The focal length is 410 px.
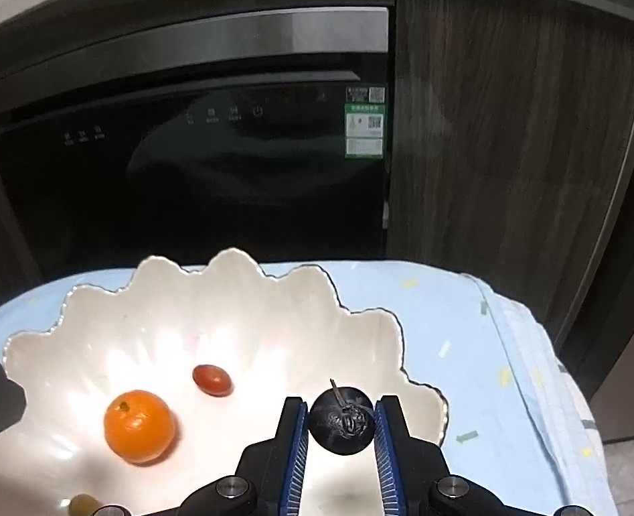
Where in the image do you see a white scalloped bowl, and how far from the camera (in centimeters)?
[266,319], 27.4 centimeters

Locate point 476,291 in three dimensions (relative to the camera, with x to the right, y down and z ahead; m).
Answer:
(0.130, 0.026, 0.319)

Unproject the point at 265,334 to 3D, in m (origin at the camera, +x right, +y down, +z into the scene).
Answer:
(-0.035, 0.051, 0.273)

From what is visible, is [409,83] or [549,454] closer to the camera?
[549,454]

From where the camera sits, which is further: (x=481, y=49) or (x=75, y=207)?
(x=75, y=207)

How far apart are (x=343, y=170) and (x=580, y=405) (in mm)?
355

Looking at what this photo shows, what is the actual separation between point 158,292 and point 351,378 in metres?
0.153

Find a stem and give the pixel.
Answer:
(337, 394)

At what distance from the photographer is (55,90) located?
42.3cm

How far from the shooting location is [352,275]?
1.172 feet

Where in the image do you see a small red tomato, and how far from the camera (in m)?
(211,378), 0.255 m

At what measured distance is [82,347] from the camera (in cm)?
25.7

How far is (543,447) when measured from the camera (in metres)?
0.209

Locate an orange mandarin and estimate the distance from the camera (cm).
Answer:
(137, 424), 20.8 cm

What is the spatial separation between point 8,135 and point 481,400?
667 mm

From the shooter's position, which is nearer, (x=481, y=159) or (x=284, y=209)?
(x=481, y=159)

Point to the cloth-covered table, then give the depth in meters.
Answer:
(509,371), 0.258 meters

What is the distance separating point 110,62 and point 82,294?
1.002ft

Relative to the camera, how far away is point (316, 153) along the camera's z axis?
0.470m

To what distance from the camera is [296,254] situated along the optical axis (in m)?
0.559

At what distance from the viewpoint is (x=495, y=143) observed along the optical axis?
0.437m

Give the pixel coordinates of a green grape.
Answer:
(84, 506)

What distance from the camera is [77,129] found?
0.461 metres
